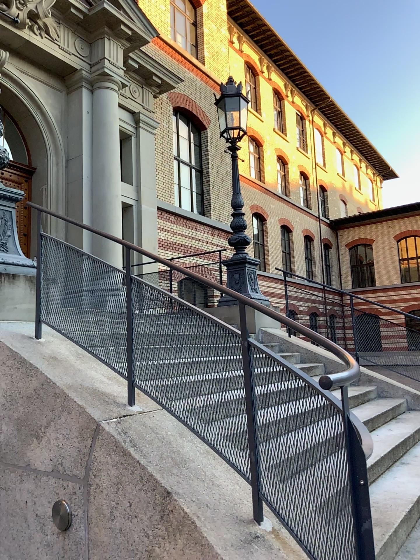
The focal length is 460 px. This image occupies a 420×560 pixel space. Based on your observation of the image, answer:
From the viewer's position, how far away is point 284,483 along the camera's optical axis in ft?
6.22

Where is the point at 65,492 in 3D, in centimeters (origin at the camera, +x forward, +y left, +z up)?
(262, 81, -123)

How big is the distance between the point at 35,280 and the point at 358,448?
282 cm

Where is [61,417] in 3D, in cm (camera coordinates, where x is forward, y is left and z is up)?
(272, 87, -84)

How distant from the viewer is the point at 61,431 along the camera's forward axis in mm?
2705

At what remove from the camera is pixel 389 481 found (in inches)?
128

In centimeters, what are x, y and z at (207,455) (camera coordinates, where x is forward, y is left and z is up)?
(237, 1, -93)

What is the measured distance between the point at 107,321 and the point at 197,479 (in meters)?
1.20

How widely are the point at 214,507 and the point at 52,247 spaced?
221cm

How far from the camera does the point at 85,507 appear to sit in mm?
2500

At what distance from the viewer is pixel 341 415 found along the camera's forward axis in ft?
4.20

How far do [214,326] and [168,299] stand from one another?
40cm

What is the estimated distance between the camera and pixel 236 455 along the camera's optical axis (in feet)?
7.13

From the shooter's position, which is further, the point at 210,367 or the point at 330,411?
the point at 210,367

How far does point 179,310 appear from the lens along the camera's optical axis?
254 cm

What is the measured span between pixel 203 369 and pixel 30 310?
1870 millimetres

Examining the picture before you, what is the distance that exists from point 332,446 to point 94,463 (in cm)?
140

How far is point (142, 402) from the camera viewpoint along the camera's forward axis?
278cm

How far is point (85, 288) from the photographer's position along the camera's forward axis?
3.17 meters
